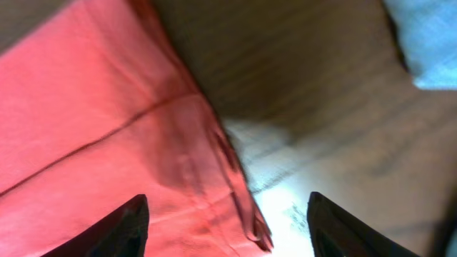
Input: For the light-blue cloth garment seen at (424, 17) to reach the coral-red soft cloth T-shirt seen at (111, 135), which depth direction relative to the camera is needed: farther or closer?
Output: Farther.
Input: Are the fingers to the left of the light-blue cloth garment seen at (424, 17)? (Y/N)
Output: Y.
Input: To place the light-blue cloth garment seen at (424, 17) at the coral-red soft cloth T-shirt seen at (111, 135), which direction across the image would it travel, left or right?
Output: Left.
